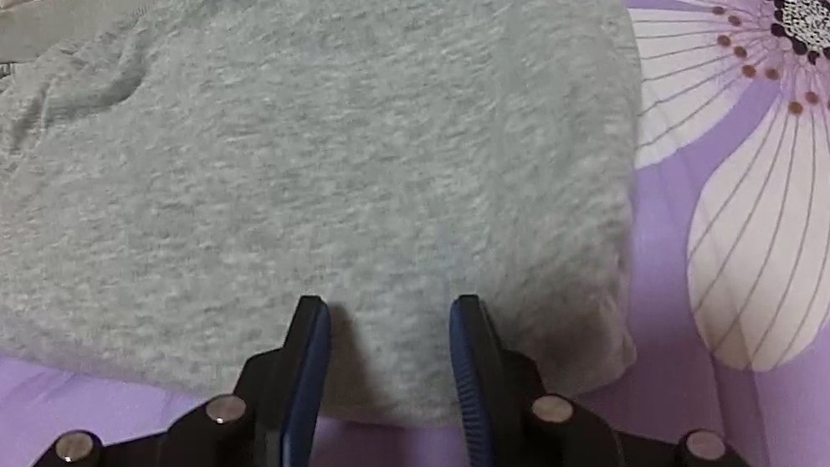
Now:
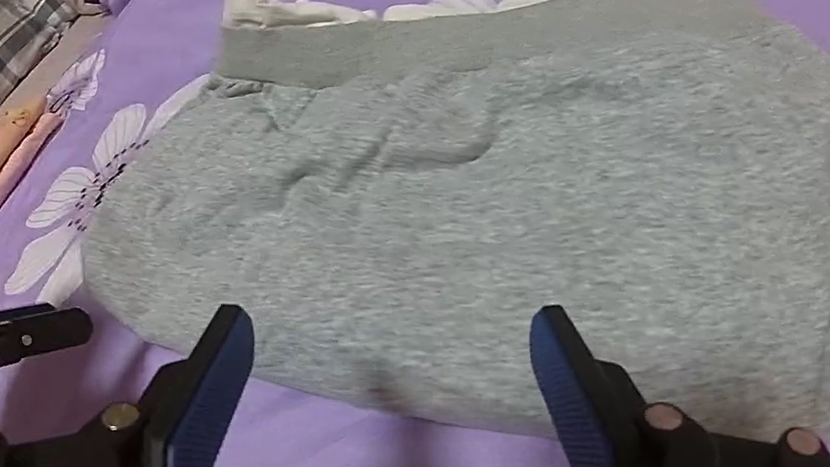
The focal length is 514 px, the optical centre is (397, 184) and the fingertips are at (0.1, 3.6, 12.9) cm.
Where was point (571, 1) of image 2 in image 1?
out of view
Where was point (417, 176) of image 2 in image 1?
[74, 125]
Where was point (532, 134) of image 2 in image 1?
[180, 60]
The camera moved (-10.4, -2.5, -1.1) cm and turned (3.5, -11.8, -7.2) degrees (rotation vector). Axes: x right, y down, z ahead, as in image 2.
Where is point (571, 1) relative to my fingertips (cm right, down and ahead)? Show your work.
Same point in image 1: out of view, so can't triangulate
Depth by eye ~ 26.6 cm
Right of the camera ~ 9.8 cm
Down from the camera ~ -10.4 cm
Offset = (right, down, depth) - fingertips = (9.8, -10.4, 26.6) - (0.1, 3.6, 12.9) = (9.7, -14.0, 13.7) cm
If I closed now, would that point be between the fingertips? no
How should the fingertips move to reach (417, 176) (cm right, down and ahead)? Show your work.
Same point in image 1: (74, 125)
Lens distortion: too large to triangulate
Depth by eye ~ 22.5 cm
Right of the camera = (x - centre x) * depth / focal length = (417 - 397) * 22.5 / 514 = 0.9 cm
Down from the camera = (y - centre y) * depth / focal length = (176 - 184) * 22.5 / 514 = -0.4 cm
Offset = (right, down, depth) - fingertips = (0.9, -0.4, 22.5) - (0.1, 3.6, 12.9) = (0.8, -4.0, 9.6) cm
If I closed now, would that point be between the fingertips? no
